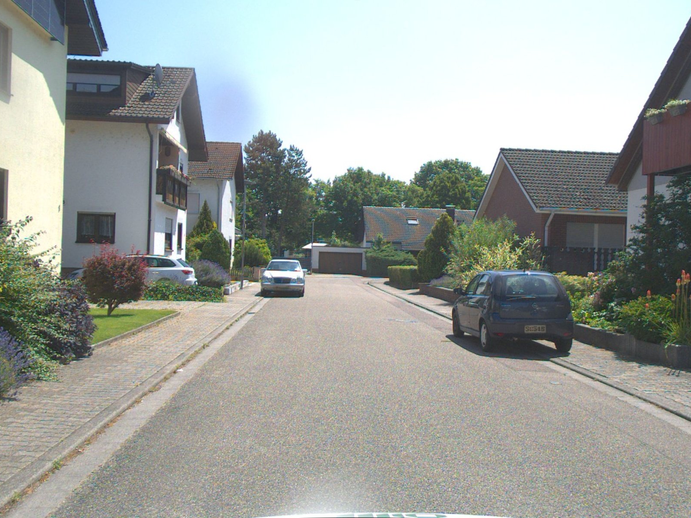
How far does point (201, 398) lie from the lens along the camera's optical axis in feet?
24.6

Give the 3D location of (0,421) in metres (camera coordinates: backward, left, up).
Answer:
(-6.05, 2.97, -1.34)

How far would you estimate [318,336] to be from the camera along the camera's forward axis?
13.4 meters

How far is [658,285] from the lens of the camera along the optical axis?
536 inches

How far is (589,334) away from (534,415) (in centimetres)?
781

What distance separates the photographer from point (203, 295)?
76.0 feet

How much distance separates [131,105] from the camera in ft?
90.5

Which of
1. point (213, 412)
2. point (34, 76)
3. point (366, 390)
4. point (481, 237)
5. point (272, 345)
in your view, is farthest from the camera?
point (481, 237)

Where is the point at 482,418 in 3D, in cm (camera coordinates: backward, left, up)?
(-676, -133, -147)

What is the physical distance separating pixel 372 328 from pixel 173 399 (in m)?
8.27

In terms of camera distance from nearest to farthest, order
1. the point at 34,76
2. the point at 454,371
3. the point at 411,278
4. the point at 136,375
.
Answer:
the point at 136,375
the point at 454,371
the point at 34,76
the point at 411,278

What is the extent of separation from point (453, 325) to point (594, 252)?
13.6 meters

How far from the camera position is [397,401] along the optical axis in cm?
729

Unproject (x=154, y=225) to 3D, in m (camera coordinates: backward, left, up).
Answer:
(-27.68, 7.55, 1.25)

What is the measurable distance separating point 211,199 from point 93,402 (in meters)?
41.3

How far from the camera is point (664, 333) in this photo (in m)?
11.5

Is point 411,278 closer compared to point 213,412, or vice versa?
point 213,412

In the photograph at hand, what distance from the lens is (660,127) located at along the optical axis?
1460 cm

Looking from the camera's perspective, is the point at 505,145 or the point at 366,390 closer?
the point at 366,390

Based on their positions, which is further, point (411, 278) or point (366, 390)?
point (411, 278)

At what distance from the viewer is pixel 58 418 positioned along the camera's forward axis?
6.41 m

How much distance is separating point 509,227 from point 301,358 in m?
18.2

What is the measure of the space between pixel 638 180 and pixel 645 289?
6.22 metres
